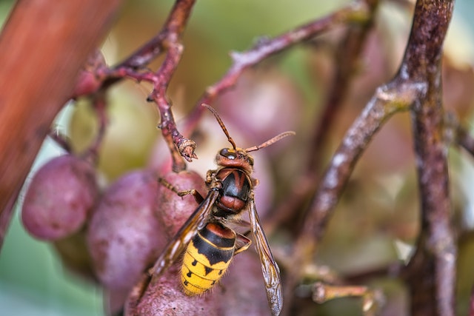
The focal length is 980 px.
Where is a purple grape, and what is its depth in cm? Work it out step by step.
Pixel: (127, 229)
Edges: (113, 288), (140, 170)
Size in pixels = √((140 − 113)² + (288 − 170)²) = 121 px
Real size ≈ 2.1 cm
Depth = focal length × real size ÷ size in pixels = 980 × 2.1 ÷ 121 = 17.0 cm
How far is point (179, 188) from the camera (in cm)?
14.9
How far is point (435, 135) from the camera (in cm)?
16.3
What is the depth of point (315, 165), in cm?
21.5
